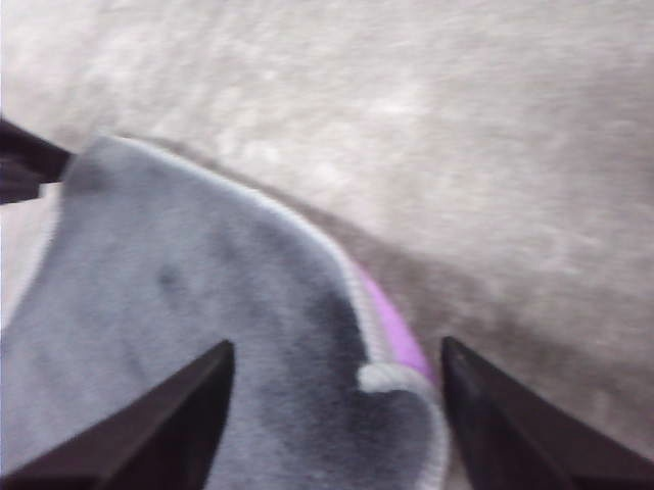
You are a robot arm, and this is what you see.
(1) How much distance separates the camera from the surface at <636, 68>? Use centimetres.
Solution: Looks like 13.5cm.
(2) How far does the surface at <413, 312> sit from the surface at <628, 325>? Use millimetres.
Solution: Close to 57mm.
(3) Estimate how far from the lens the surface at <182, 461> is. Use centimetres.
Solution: Close to 9.1cm.
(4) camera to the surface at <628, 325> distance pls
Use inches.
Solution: It's roughly 4.6in from the lens.
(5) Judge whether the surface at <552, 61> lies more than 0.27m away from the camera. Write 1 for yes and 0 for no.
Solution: 0
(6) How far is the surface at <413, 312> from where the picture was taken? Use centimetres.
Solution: Depth: 14.6cm.
